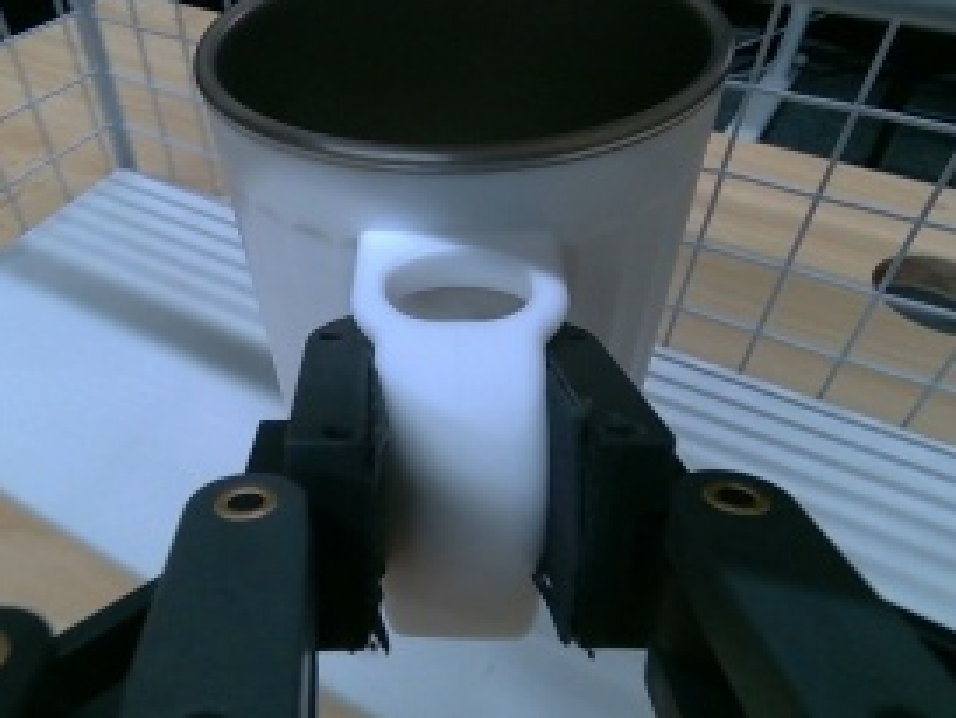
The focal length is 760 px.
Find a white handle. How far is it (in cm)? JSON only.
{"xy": [449, 590], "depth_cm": 8.6}
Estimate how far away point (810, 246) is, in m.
0.33
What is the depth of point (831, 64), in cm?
192.5
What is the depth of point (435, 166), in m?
0.09
